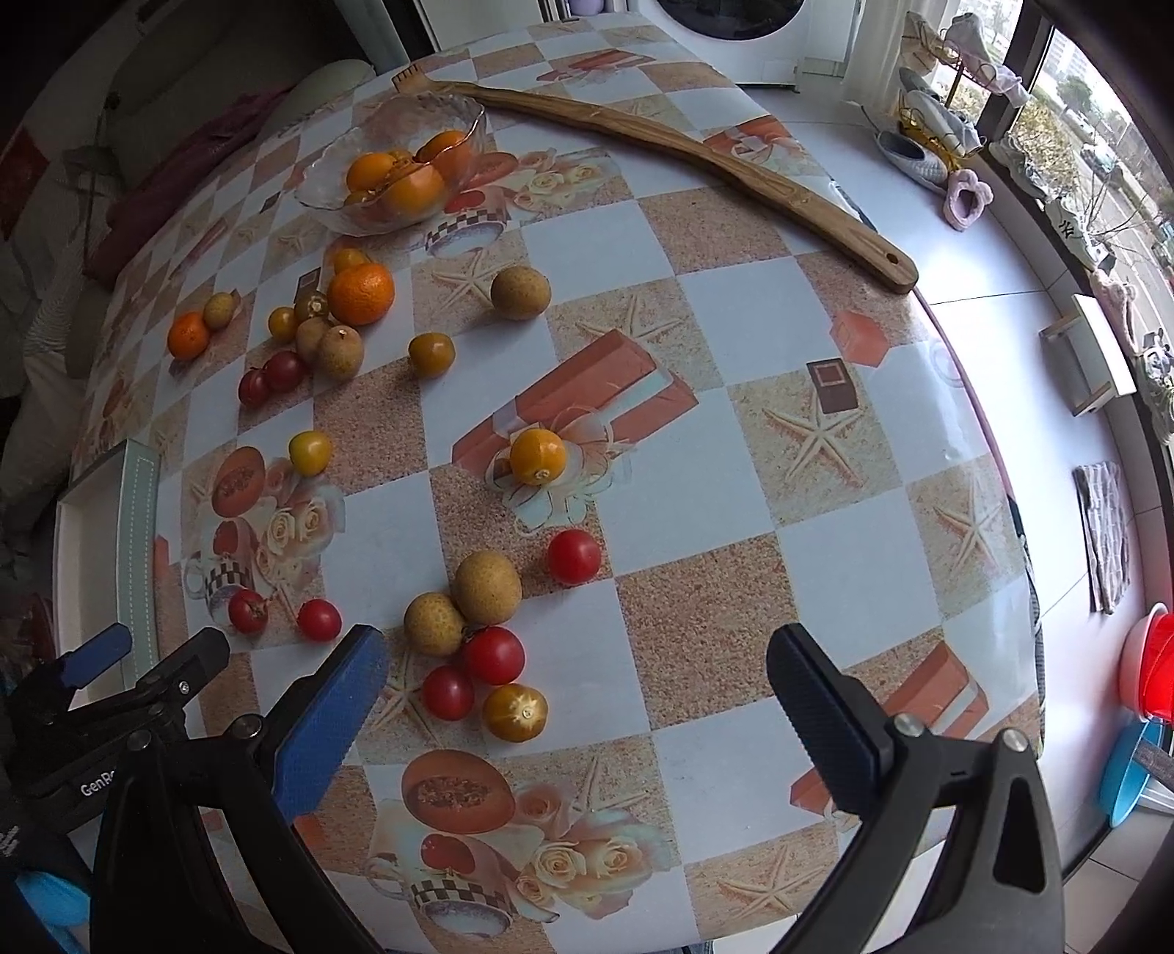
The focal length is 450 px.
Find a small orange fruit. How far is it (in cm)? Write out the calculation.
Location: (540, 452)
Opposite edges: (538, 428), (538, 485)
Apparent span = 485 - 428 = 57 px
Actual span ≈ 2.2 cm
Distance = focal length · actual span / apparent span = 450 · 2.2 / 57 = 17.4 cm
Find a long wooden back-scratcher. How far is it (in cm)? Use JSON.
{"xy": [776, 190], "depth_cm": 18.7}
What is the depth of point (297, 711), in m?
0.067
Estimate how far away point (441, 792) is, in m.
0.160
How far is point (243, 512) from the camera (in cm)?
20.5
